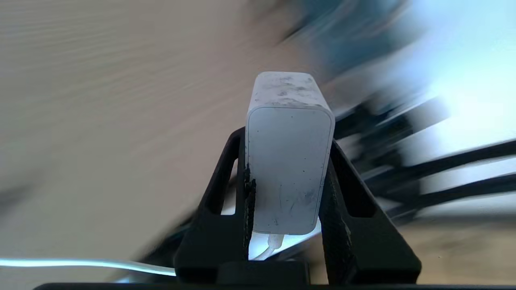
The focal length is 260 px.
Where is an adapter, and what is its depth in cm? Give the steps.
Pixel: (288, 161)
Endpoints: (245, 159), (327, 162)
Size in the image = √((327 − 245)² + (162 − 159)²) = 82 px
Real size ≈ 2.9 cm
Distance from the camera = focal length × real size / size in the image = 260 × 2.9 / 82 = 9.2 cm
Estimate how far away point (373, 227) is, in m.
0.074
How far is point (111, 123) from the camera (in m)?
0.363
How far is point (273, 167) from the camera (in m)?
0.094
